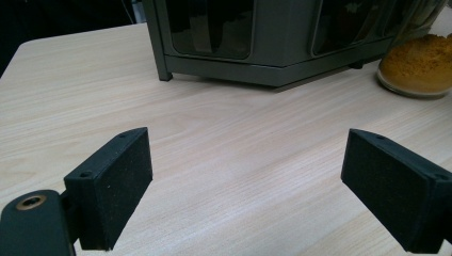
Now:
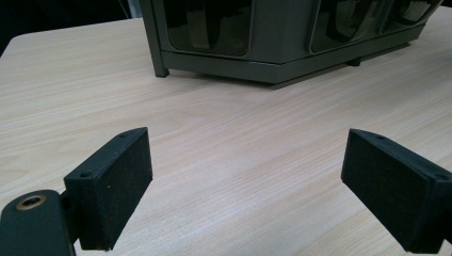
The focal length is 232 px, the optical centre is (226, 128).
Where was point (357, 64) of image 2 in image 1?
[360, 67]
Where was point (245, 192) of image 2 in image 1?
[247, 194]
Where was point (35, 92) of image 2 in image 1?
[42, 96]
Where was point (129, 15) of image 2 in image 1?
[134, 20]
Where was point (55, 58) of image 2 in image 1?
[62, 63]
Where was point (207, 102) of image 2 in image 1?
[210, 106]
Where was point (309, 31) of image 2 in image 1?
[311, 34]
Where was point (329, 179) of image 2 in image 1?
[332, 181]
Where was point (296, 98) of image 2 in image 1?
[299, 101]
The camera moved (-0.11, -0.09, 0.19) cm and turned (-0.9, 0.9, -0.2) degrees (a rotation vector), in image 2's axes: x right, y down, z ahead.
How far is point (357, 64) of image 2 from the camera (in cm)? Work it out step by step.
Match in image 1: (360, 67)
Lens distortion: small
Corrected for the turn = (360, 67) rotated by (0.9, -0.9, 0.2) degrees = (356, 64)
Shift in x = 356 − 357 = -1 px, too small to triangulate
Depth ≈ 29.5 cm
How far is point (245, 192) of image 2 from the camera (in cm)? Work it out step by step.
Match in image 1: (247, 194)
Lens distortion: small
Corrected for the turn = (247, 194) rotated by (0.9, -0.9, 0.2) degrees = (243, 190)
Shift in x = 243 − 245 = -2 px, too small to triangulate
Depth ≈ 14.9 cm
